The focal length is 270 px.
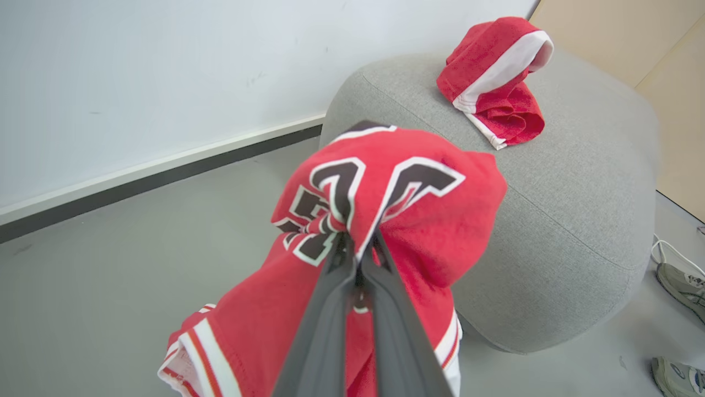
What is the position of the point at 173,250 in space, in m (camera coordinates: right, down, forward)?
(-0.349, 0.078, 0.513)

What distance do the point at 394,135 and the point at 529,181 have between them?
13.22 inches

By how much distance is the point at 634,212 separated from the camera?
35.8 centimetres

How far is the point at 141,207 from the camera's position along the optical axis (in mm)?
551

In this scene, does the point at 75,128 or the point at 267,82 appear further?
the point at 267,82

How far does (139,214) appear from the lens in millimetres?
540

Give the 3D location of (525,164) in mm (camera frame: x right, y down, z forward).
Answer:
(236, -63, 365)

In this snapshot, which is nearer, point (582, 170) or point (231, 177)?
point (582, 170)

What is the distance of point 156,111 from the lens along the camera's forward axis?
487 millimetres

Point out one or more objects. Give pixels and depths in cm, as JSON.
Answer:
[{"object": "jersey", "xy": [386, 187], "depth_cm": 9.0}]

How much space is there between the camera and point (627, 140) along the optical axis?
46.2 centimetres

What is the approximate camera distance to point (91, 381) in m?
0.359

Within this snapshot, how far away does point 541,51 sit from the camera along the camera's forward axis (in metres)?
0.328

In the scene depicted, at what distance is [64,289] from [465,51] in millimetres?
738

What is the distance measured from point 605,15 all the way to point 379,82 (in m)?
1.271

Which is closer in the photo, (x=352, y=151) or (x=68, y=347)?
(x=352, y=151)

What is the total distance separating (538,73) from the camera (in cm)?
54.6

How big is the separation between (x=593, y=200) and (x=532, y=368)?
411mm
